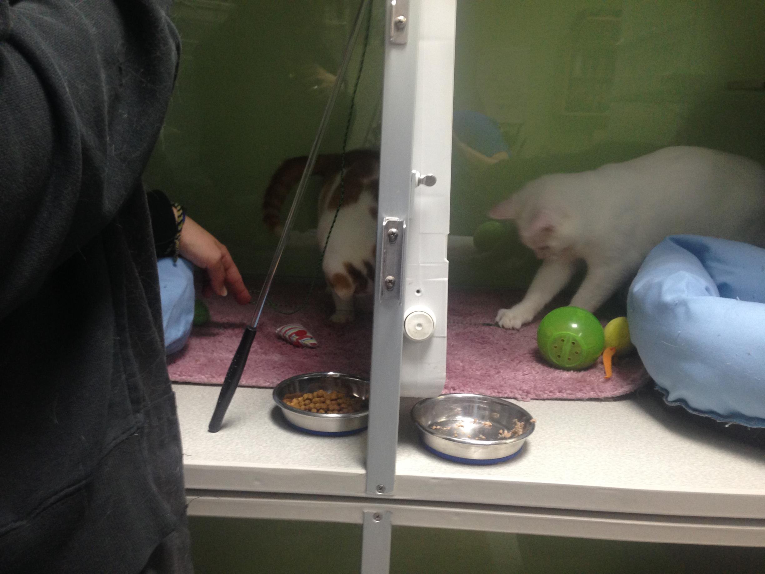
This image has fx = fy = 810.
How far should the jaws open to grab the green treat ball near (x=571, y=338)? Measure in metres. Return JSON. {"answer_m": 0.099}
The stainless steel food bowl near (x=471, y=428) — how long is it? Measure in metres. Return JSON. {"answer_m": 0.147}
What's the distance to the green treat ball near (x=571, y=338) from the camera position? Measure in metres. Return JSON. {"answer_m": 1.153}
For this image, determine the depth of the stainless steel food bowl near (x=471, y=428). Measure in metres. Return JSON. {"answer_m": 1.012}
